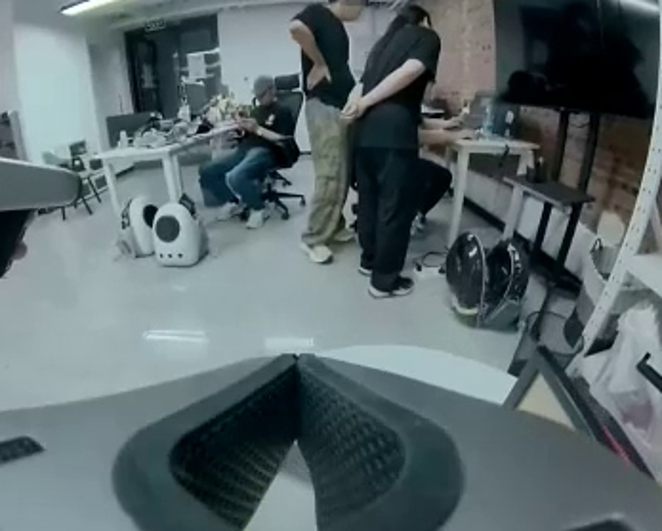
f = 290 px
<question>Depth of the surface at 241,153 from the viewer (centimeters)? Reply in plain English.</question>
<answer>The surface at 241,153 appears at a camera distance of 224.2 centimeters.</answer>
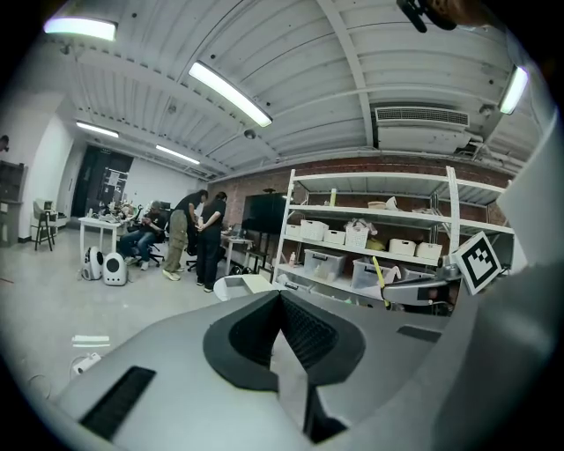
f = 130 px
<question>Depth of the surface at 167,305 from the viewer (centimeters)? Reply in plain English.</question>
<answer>The surface at 167,305 appears at a camera distance of 116.6 centimeters.</answer>
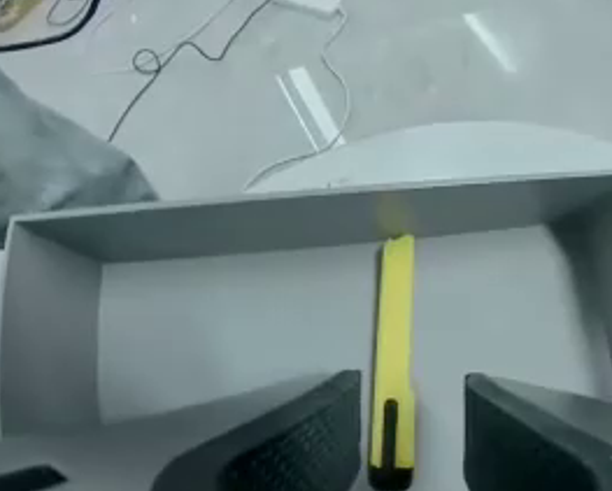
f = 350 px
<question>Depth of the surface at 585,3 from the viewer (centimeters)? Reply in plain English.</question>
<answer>The surface at 585,3 appears at a camera distance of 94.4 centimeters.</answer>
